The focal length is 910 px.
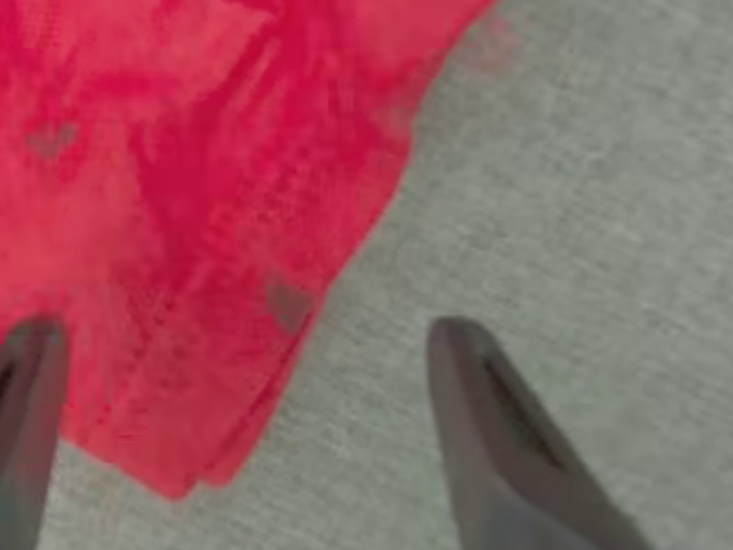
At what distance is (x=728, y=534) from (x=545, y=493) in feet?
0.287

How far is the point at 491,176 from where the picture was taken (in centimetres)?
13.6

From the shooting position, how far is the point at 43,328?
3.91 inches

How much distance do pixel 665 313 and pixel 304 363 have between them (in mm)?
55

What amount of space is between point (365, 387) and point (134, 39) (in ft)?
0.206

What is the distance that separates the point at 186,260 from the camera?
0.127 meters

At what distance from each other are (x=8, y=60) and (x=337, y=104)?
0.148 ft

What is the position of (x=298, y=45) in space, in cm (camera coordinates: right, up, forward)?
(-0.9, 3.0, 12.0)

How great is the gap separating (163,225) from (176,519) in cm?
5.3

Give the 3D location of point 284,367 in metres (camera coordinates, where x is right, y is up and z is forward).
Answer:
(-0.013, -0.014, 0.137)

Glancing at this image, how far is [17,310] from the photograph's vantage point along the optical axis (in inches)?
5.01

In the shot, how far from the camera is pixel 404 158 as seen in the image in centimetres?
12.8

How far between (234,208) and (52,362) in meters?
0.037

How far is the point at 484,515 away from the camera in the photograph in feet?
0.287

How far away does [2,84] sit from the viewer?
11.9 centimetres

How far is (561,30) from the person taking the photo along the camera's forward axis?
13.1 cm

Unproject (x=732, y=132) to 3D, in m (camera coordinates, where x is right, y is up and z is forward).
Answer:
(0.051, 0.021, 0.138)

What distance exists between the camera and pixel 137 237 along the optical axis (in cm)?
12.6
